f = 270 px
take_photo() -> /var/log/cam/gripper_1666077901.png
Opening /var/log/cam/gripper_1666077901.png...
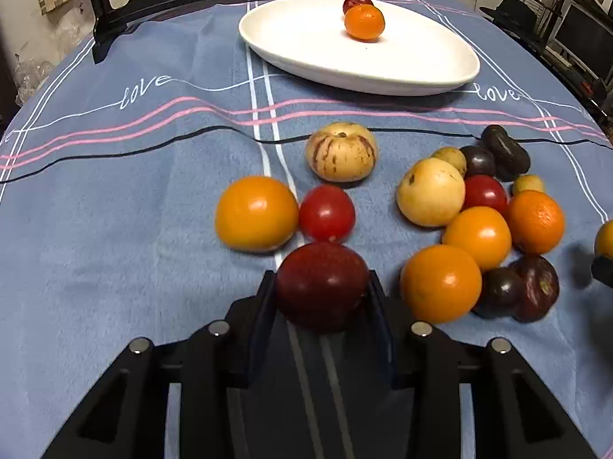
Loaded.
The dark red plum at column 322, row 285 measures 3.4 cm across.
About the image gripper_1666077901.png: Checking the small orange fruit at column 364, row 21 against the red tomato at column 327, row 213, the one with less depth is the red tomato.
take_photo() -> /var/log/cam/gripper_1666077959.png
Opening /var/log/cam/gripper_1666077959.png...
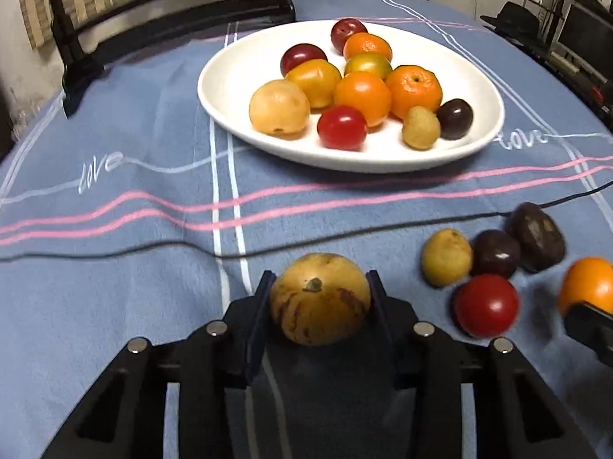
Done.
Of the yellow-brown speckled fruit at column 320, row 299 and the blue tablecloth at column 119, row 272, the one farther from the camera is the blue tablecloth.
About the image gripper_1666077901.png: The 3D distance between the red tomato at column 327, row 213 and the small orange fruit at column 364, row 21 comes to 23.8 cm.
